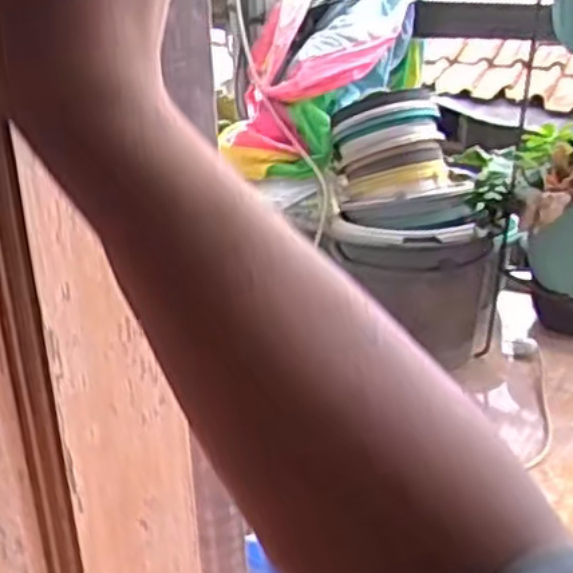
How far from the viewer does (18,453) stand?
387 mm

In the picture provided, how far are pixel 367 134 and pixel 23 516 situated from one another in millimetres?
1317

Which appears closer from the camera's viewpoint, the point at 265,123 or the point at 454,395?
the point at 454,395

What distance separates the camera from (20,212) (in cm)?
34.9

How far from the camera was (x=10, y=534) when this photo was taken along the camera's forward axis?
0.383 metres

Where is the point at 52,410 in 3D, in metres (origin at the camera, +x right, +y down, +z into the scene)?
(-0.106, 0.056, 0.390)

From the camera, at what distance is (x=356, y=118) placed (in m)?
1.633

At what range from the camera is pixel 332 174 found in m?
1.671

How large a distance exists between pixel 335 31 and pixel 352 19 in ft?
0.151

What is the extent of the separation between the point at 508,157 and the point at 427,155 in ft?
0.521

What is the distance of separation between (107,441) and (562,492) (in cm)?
103.4

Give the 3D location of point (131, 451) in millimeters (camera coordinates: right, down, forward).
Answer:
(-80, 86, 445)

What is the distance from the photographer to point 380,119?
5.312 feet

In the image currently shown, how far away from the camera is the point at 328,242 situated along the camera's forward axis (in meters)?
1.646

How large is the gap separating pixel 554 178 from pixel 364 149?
0.377 meters

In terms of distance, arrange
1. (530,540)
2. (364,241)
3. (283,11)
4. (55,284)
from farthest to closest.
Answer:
(283,11) → (364,241) → (55,284) → (530,540)

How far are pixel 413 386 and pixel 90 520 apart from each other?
0.205 meters

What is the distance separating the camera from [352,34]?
1.710 meters

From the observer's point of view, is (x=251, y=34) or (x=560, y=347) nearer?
(x=560, y=347)

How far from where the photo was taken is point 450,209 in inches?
63.23

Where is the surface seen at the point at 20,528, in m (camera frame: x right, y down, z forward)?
(-0.121, 0.110, 0.391)

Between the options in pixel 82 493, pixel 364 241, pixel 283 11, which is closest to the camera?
pixel 82 493

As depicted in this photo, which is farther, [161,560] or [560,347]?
[560,347]
